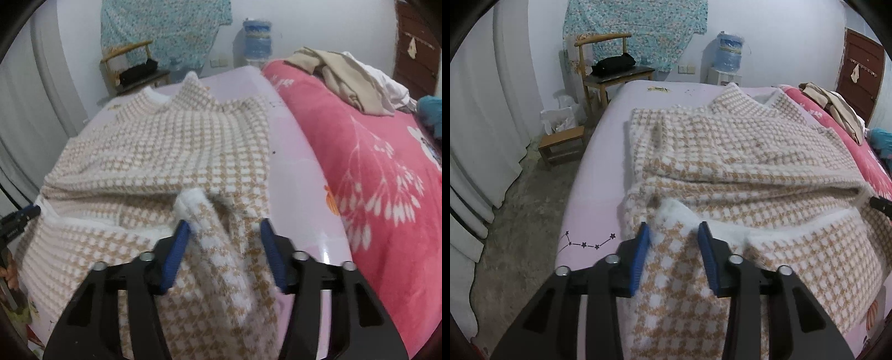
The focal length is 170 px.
* **distance between the point at (731, 289) and the lilac bed at pixel (605, 166):** 185 millimetres.
* **the point at (713, 105) camera depth:** 281 millimetres.
* **depth reading for the point at (688, 129):** 194 millimetres.
* **true distance the point at (688, 129) to the point at (752, 287):** 176 millimetres.
